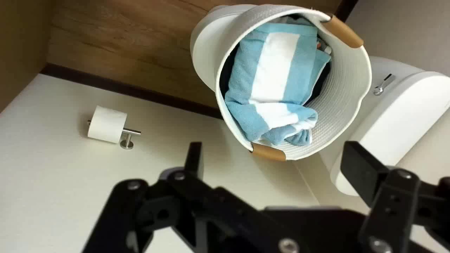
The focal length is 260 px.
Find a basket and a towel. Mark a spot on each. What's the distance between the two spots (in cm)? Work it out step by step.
Basket: at (349, 50), depth ≈ 66.6 cm
Towel: at (280, 62), depth ≈ 70.0 cm
Gap in the image plane ≈ 17.2 cm
Depth gap = 70.0 - 66.6 = 3.4 cm
Distance = √(gap in the image plane² + depth gap²) = √(17.2² + 3.4²) = 17.5 cm
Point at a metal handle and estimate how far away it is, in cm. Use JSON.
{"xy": [127, 144], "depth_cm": 101.0}
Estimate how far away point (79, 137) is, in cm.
97.2
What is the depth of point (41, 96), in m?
1.093
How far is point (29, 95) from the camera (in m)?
1.067
